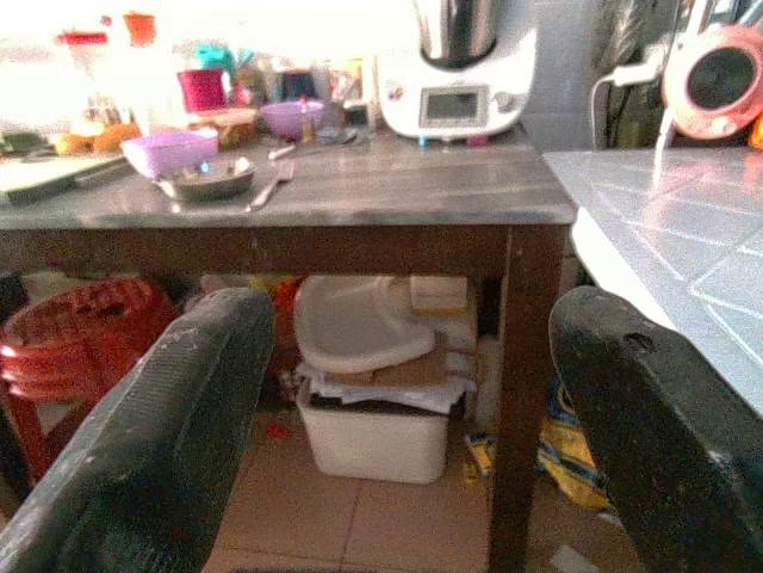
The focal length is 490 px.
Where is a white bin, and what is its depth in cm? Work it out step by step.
Pixel: (355, 444)
Edge pixels: (305, 426), (444, 457)
Span in pixels = sqrt((444 - 305)**2 + (457 - 426)**2) = 142 px
True span ~ 30.9 cm
Depth = focal length * true span / span in pixels = 490 * 30.9 / 142 = 106.6 cm
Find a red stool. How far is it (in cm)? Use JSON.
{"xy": [69, 345], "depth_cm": 85.1}
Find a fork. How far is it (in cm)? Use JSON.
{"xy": [284, 173], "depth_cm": 74.3}
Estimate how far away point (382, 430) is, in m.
1.01
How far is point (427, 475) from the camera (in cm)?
107.6
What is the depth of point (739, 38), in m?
0.69
